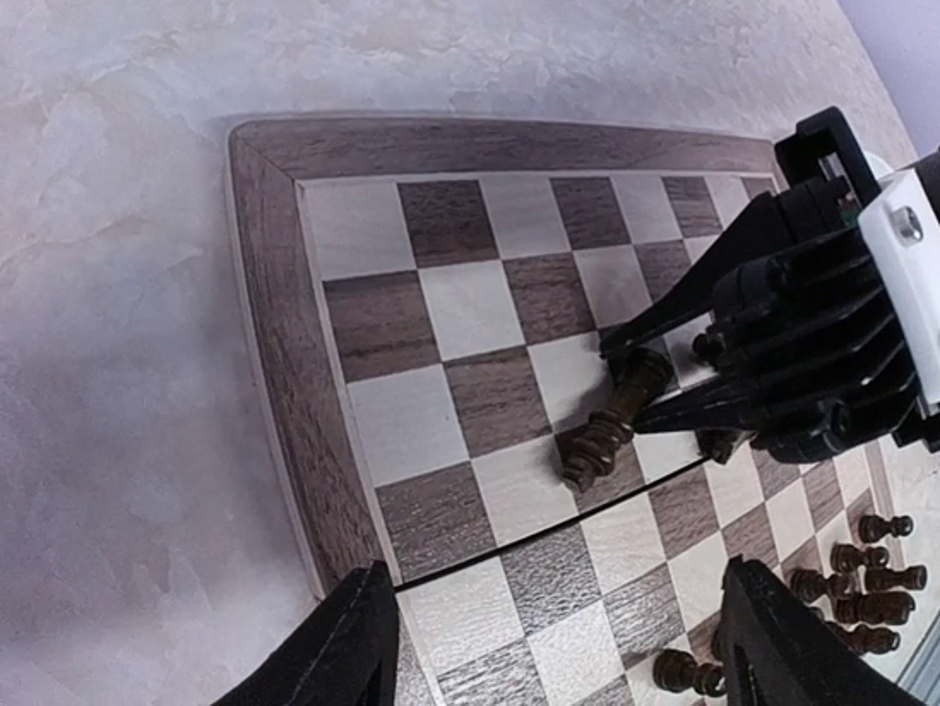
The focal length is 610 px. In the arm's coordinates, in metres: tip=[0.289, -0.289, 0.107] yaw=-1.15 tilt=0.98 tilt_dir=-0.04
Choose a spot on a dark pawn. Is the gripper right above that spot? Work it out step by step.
Dark pawn: at (678, 672)
Going straight down, the gripper lands at: (409, 569)
Gap right in the image ~ 0.094 m
Gap up in the image ~ -0.042 m
Image right, in the arm's axes = (cos(yaw), sin(yaw)) = (cos(-1.15), sin(-1.15)) = (0.408, -0.913)
Image up, in the arm's axes = (-sin(yaw), cos(yaw)) = (0.913, 0.408)
Move = gap right * image right + gap up * image up = 0.094 * (0.408, -0.913) + (-0.042) * (0.913, 0.408) = (0.000, -0.103) m
Goal = tip + move = (0.289, -0.289) + (0.000, -0.103) = (0.289, -0.392) m
Length of the move = sqrt(0.000**2 + (-0.103)**2) = 0.103 m
Lined up (within 0.02 m)? 0.103 >= 0.02, so no
